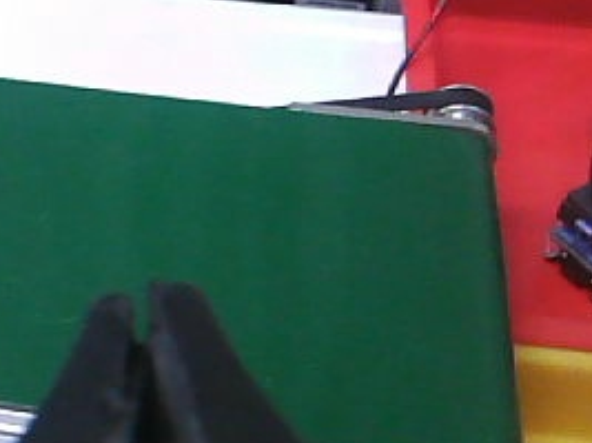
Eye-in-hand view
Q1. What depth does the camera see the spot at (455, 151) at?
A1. 0.419 meters

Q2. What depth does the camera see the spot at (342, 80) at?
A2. 0.557 meters

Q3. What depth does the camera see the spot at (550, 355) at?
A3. 0.410 meters

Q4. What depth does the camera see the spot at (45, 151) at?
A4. 0.400 meters

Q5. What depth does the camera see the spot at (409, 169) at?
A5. 0.411 meters

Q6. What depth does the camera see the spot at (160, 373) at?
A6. 0.095 meters

